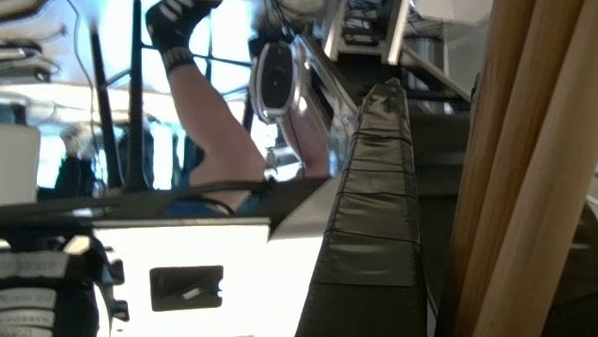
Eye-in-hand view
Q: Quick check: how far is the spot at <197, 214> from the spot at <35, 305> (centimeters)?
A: around 11.0 cm
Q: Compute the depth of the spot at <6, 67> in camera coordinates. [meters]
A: around 1.887 m
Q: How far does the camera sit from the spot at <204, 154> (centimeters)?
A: around 140.8 cm
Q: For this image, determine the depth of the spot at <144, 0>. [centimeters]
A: around 140.5 cm
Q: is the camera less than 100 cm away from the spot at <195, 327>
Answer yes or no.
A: yes
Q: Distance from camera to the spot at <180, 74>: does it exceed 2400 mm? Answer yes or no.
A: no
